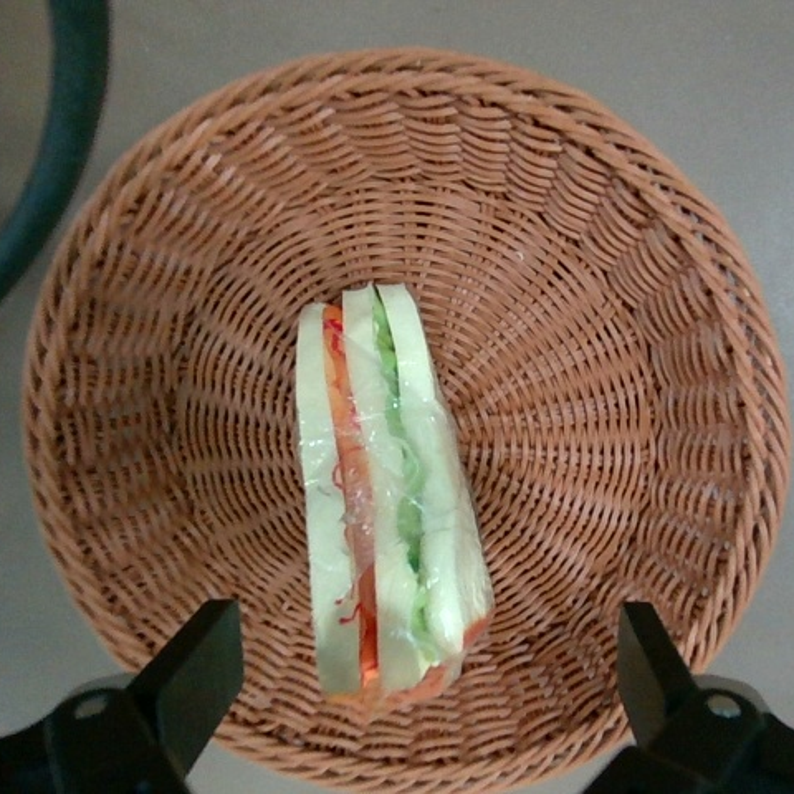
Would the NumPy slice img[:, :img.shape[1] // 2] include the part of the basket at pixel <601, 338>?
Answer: no
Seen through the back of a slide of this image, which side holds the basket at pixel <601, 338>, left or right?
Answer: left
